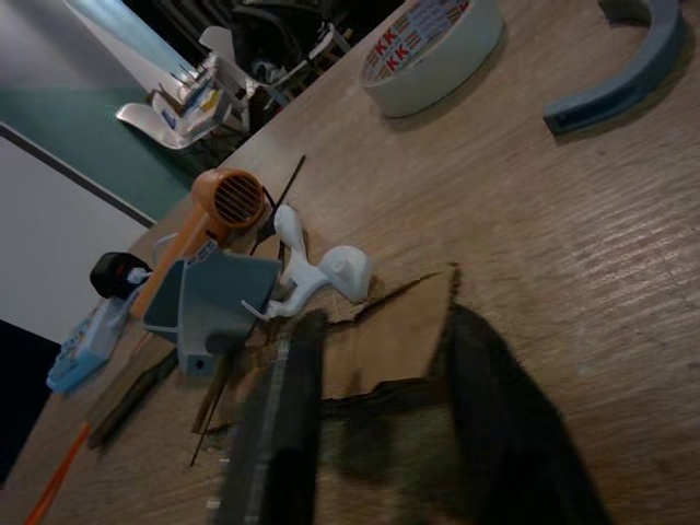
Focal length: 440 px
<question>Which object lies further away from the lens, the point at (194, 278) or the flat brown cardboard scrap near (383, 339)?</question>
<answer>The point at (194, 278).</answer>
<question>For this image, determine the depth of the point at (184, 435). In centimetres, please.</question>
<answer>25.6 centimetres.</answer>
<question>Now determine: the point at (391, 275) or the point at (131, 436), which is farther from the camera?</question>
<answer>The point at (131, 436).</answer>
